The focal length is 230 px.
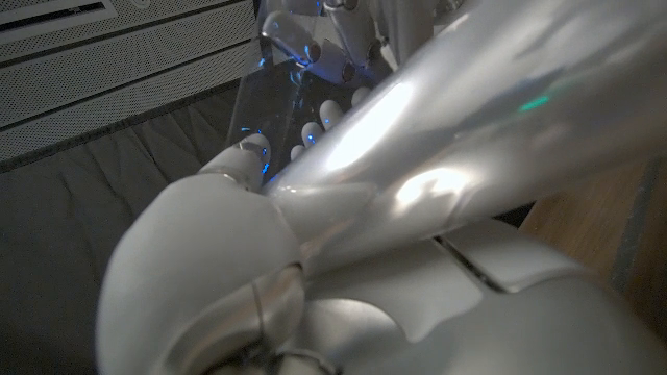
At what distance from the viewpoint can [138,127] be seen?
0.627 meters

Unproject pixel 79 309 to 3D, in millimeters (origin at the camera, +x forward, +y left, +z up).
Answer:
(413, 443, -191)

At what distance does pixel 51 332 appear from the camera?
0.394 meters

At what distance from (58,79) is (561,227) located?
177.3cm

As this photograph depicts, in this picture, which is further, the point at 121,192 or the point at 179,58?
the point at 179,58

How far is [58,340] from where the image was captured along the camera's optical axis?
39.0cm

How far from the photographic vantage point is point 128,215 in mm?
504

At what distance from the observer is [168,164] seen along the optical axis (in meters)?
0.579

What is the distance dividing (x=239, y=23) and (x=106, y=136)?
1017 mm

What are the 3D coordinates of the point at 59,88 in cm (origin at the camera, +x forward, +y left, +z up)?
(103.3, 119.5, 43.2)

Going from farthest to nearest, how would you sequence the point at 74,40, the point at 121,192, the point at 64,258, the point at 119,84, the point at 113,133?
1. the point at 119,84
2. the point at 74,40
3. the point at 113,133
4. the point at 121,192
5. the point at 64,258

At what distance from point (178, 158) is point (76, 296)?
0.314 metres

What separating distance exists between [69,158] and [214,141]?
32.5 cm

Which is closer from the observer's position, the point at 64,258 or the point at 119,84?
the point at 64,258

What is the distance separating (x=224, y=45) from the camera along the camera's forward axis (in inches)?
51.63

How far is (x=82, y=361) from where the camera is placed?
38.1 cm

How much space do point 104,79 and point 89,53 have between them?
10.4cm

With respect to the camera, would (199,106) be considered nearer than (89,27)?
Yes

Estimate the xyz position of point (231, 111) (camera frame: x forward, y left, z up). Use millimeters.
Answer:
(700, 291, 227)

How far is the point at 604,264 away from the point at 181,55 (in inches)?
64.01

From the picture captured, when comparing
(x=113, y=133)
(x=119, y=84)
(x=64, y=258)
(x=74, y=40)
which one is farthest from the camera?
(x=119, y=84)

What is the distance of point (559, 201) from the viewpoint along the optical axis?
1.577 feet

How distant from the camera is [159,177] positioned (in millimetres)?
557
